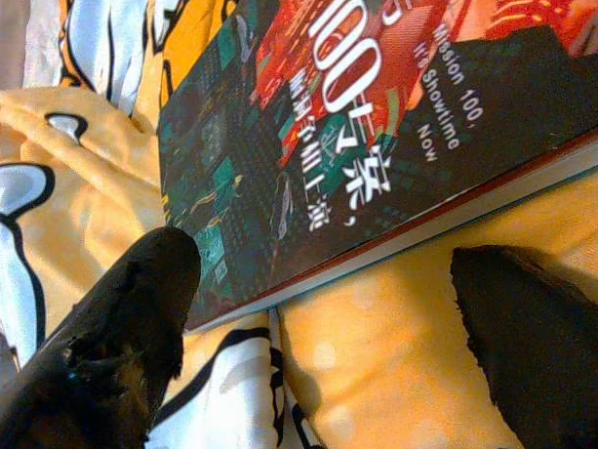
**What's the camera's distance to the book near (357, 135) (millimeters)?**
106 millimeters

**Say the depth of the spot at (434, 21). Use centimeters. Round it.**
9 centimeters

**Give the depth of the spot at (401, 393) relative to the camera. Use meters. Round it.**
0.11 meters

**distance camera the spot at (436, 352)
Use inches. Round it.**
4 inches

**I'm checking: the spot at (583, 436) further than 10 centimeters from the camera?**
no

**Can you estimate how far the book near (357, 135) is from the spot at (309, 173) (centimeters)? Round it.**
2 centimeters

